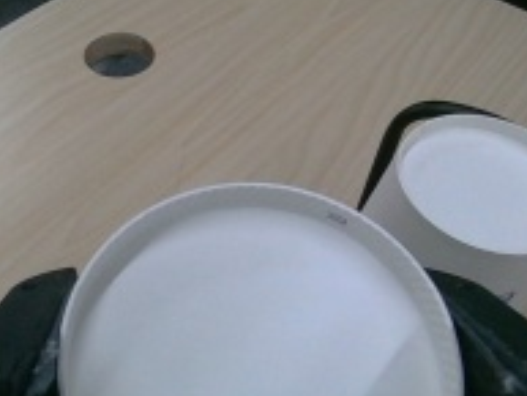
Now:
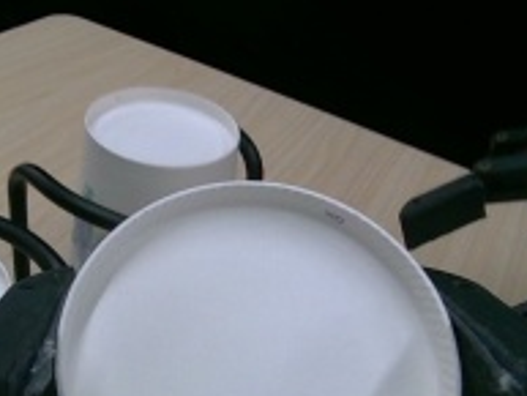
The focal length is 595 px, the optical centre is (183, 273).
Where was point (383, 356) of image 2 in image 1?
moved
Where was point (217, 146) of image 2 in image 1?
out of view
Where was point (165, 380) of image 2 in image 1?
moved
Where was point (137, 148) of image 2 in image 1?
[466, 215]
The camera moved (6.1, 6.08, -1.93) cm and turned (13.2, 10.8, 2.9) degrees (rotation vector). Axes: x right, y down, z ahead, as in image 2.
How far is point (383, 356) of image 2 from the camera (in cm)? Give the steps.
Same point in image 1: it moved, so can't triangulate
Depth by eye ≈ 8.1 cm
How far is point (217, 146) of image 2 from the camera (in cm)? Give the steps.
Same point in image 1: out of view, so can't triangulate
Depth by eye ≈ 19.9 cm
